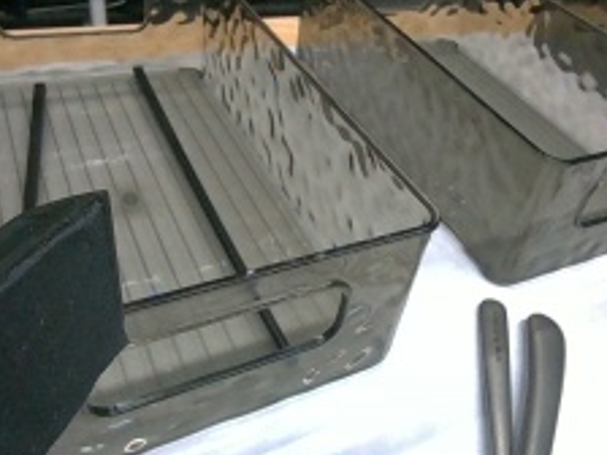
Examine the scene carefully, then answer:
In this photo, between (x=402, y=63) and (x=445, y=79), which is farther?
(x=402, y=63)

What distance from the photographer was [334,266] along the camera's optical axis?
0.183 metres

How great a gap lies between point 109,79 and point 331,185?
19.6 cm

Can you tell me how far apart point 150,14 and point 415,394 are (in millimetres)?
279

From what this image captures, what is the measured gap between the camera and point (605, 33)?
357 mm

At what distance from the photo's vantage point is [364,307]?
0.208m

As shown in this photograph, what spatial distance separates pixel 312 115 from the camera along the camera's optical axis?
0.267 meters

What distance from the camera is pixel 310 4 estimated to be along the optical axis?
0.406m

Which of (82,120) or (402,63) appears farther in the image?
(82,120)

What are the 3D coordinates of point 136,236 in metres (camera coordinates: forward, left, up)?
(0.281, 0.077, -0.004)

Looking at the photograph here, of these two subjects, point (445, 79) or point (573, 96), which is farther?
point (573, 96)

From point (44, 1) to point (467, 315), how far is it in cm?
195.4

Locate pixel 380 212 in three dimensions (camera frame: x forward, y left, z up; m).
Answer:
(0.230, -0.031, 0.006)

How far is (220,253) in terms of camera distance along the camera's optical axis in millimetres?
280

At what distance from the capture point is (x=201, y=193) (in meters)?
0.305

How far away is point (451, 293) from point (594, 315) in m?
0.072

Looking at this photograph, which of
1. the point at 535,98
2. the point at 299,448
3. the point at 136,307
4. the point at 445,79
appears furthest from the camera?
the point at 535,98

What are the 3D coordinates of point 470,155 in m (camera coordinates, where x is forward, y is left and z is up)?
(0.279, -0.081, 0.035)

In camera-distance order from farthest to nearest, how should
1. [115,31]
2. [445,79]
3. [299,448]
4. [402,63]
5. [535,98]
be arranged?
[535,98], [115,31], [402,63], [445,79], [299,448]

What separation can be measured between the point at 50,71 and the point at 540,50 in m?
0.332

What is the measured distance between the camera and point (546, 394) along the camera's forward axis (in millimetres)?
232

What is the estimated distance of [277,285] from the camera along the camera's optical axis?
175 millimetres

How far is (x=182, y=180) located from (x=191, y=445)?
147 millimetres
